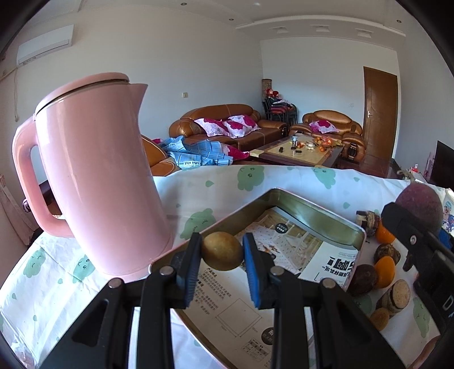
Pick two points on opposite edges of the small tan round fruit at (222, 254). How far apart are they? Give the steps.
True span ≈ 2.6 cm
Opposite edges: (220, 231), (224, 271)
Span in the image = √((224 − 220)² + (271 − 231)²) = 40 px
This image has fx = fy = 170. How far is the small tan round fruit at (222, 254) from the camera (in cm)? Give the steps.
Depth = focal length × true span ÷ span in the image = 170 × 2.6 ÷ 40 = 11.1 cm
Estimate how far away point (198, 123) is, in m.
2.289
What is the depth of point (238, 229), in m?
0.229
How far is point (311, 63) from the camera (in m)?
2.760
